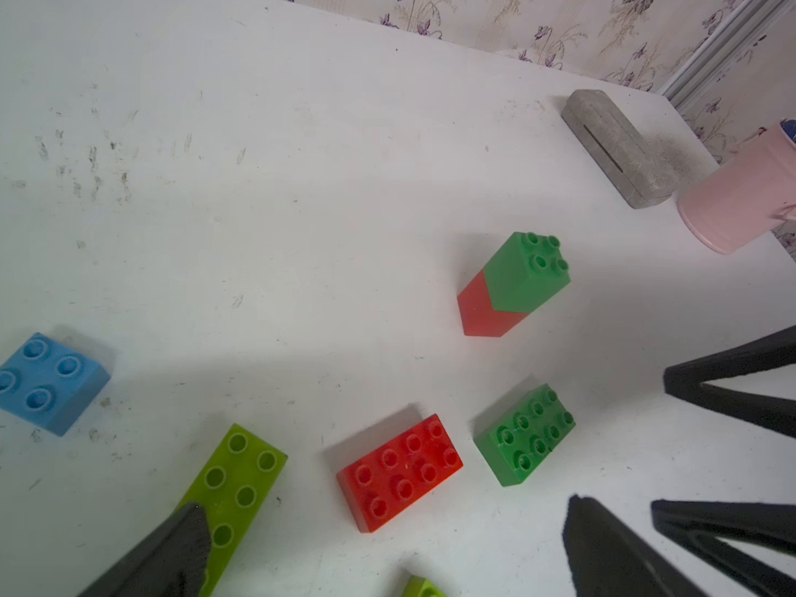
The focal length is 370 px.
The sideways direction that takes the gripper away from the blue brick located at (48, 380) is right.
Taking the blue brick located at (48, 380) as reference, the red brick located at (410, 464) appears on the right side in the photo.
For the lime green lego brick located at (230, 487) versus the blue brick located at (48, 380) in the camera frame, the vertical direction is down.
